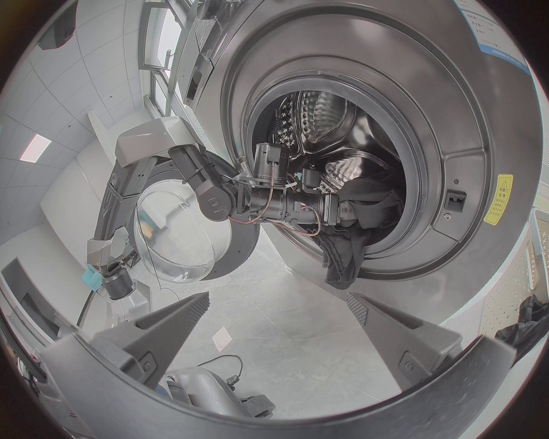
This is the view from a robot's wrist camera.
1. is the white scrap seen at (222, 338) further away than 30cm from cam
yep
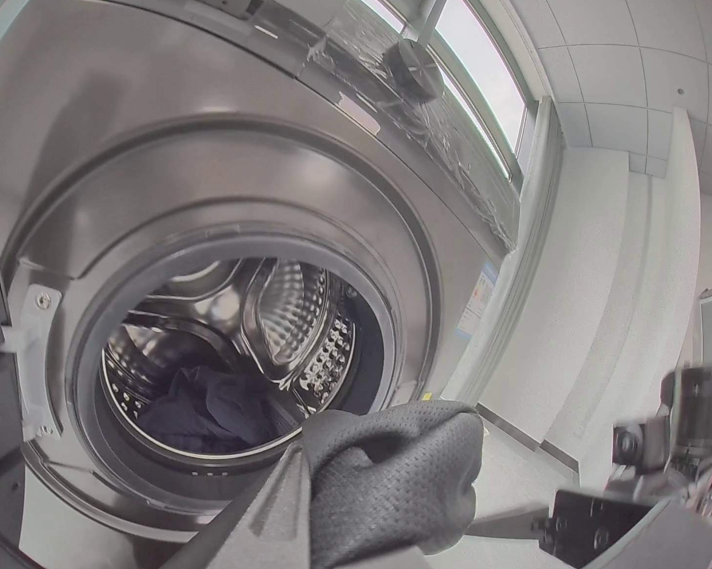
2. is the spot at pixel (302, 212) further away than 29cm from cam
nope
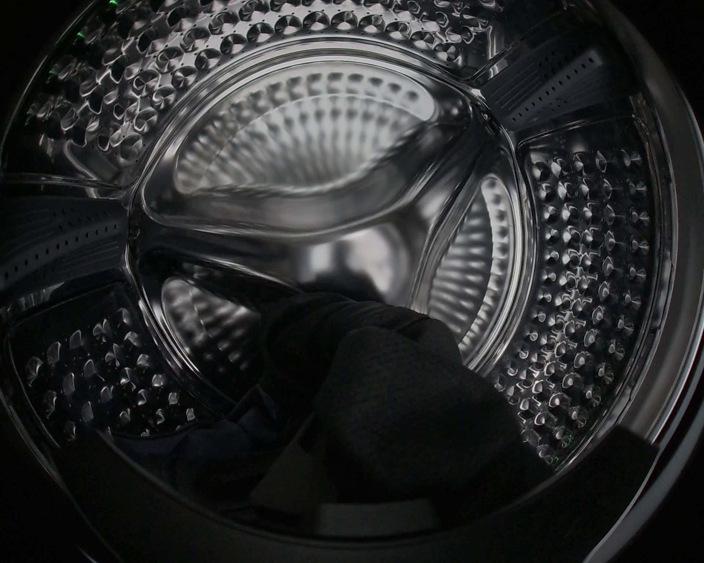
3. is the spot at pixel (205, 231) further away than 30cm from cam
nope
